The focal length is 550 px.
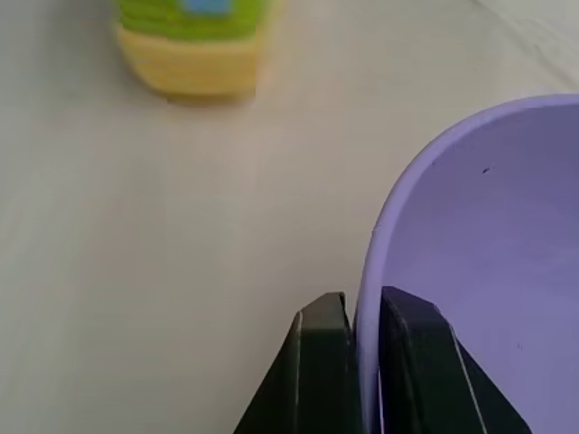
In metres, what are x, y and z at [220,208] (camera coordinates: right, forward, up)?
(-0.024, 0.198, 0.003)

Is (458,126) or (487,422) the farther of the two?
(458,126)

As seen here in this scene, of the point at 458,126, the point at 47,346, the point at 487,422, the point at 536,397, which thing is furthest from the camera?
the point at 47,346

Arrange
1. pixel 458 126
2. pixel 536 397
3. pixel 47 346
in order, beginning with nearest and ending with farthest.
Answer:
pixel 458 126, pixel 536 397, pixel 47 346

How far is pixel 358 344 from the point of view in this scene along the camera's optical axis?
0.251 feet

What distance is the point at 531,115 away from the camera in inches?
4.25

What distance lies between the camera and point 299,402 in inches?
2.47

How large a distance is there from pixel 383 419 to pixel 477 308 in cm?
7.1

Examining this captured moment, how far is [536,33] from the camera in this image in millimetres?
291

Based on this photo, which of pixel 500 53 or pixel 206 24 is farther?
pixel 500 53

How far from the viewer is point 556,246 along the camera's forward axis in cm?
13.7

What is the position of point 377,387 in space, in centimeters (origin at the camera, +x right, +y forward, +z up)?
(1.2, 7.5, -2.4)

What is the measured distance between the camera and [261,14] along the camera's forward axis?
0.205 metres

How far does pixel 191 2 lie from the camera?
0.190 m

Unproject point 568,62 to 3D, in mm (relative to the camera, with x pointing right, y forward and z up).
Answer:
(146, 278, 81)

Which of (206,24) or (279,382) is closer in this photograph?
(279,382)

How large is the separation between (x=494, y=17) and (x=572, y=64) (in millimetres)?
50

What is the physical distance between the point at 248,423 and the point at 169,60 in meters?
0.165

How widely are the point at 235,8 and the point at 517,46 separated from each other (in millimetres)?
165

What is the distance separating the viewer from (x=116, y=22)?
0.200 meters

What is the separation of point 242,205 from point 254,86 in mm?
58

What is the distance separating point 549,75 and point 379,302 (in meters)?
0.241

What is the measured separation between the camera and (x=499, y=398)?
6.4cm
